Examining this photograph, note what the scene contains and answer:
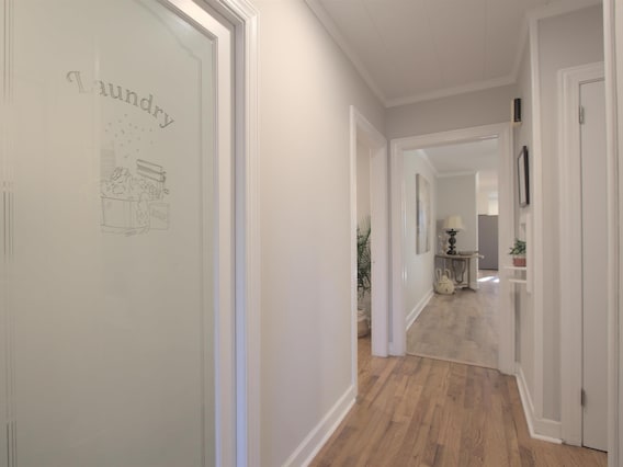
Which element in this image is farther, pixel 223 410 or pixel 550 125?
pixel 550 125

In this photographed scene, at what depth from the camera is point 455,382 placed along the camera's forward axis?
2.68 m

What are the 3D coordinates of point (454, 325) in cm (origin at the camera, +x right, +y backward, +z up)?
(189, -433, -121)

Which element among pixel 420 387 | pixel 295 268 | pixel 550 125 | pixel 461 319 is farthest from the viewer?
pixel 461 319

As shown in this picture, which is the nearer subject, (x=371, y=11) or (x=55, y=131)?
(x=55, y=131)

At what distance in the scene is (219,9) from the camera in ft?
3.86

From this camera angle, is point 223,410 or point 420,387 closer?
point 223,410

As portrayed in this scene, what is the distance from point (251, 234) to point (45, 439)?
826mm

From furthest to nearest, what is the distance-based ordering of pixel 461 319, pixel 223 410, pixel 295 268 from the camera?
pixel 461 319
pixel 295 268
pixel 223 410

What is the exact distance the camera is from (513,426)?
2.05 metres

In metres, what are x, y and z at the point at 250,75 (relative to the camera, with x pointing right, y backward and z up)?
(-0.24, -1.27, 0.63)

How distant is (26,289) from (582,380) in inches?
99.8

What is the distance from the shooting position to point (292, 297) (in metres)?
1.60

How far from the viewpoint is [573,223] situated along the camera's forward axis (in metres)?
1.85

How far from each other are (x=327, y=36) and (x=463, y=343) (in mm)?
3318

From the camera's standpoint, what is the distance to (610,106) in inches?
25.7

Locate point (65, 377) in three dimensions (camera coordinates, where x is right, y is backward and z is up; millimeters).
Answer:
(-596, -749, -349)

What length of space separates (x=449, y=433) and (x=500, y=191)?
192cm

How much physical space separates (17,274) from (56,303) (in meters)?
0.11

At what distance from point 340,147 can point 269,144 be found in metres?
0.87

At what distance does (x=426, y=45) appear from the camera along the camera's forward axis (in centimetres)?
227

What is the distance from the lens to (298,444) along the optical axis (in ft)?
5.42

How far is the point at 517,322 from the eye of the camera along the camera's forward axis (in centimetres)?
275
